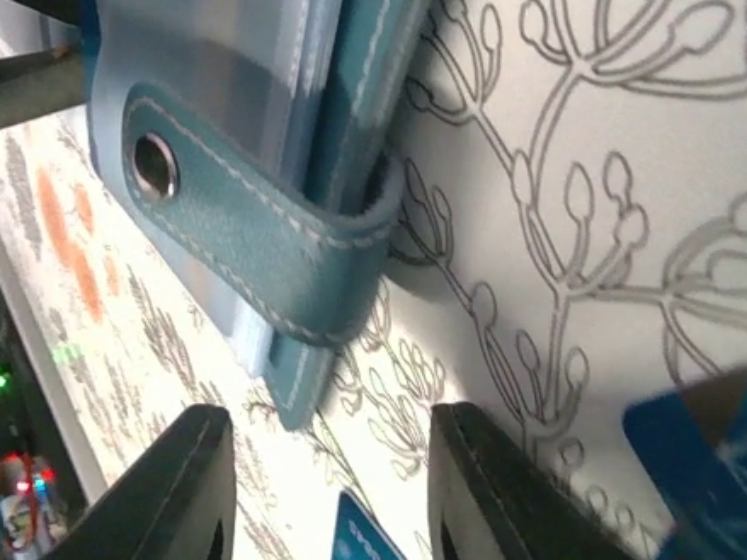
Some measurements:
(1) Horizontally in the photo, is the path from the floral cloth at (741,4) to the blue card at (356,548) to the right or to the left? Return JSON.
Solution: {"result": "left"}
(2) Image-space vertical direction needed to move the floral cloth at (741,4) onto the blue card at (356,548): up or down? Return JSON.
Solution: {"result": "down"}
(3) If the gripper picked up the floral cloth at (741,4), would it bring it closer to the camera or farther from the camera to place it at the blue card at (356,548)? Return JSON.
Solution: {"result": "farther"}
